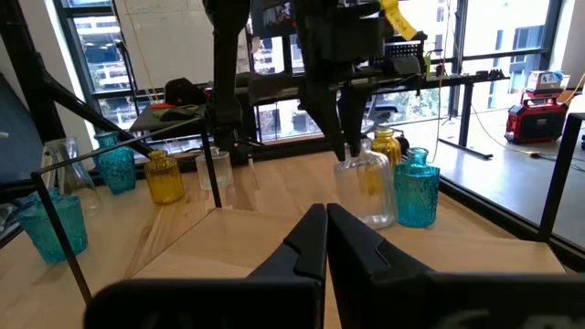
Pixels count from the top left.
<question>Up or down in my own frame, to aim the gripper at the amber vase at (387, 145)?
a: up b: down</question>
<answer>b</answer>
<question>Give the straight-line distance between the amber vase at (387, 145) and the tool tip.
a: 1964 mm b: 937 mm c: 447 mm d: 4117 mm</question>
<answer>c</answer>
